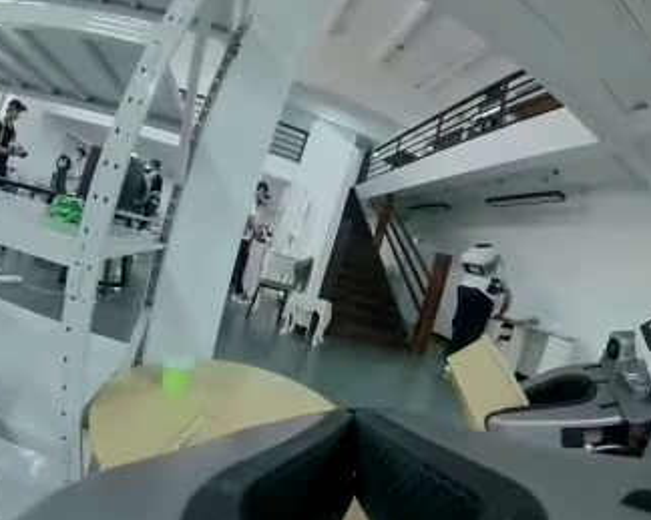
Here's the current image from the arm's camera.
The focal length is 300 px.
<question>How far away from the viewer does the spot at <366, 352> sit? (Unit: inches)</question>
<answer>About 127.0 in.</answer>
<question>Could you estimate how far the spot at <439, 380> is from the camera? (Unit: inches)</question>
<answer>The depth is 112.0 in.</answer>
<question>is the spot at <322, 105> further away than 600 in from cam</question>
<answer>nope</answer>
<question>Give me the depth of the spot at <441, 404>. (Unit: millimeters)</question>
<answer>About 2272 mm.</answer>
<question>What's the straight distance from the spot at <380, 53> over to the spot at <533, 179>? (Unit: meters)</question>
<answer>approx 4.463 m</answer>
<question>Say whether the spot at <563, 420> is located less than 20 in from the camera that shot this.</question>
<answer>yep</answer>
